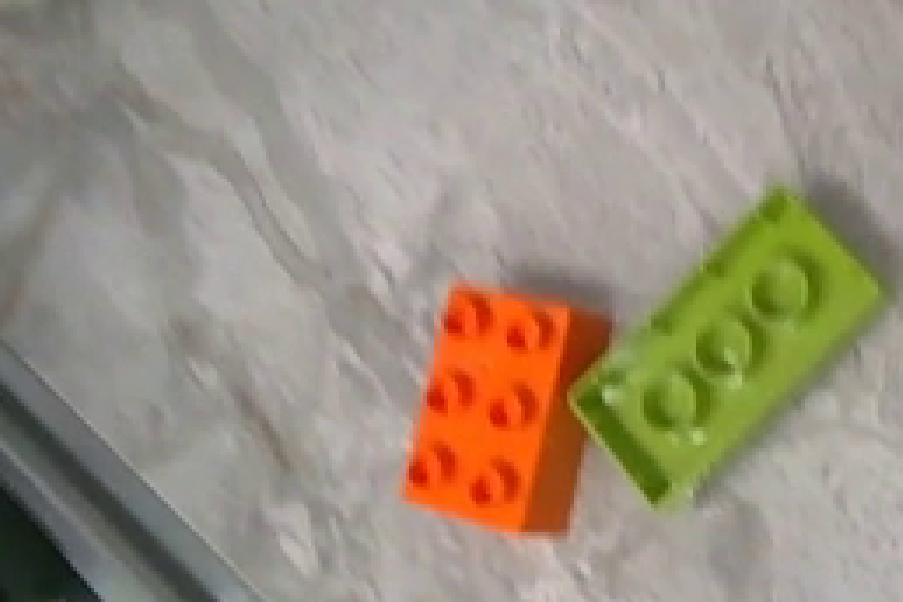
(1) With left and right reversed by mistake, which of the oblong green brick seen at column 726, row 344 or the small orange brick seen at column 495, row 404 would be picked as 'the one on the left'?
a. the oblong green brick
b. the small orange brick
Solution: a
(2) If the oblong green brick seen at column 726, row 344 is pushed straight away from the small orange brick seen at column 495, row 404, which way does the oblong green brick seen at column 726, row 344 slide in the image, left or right?
a. right
b. left
Solution: a
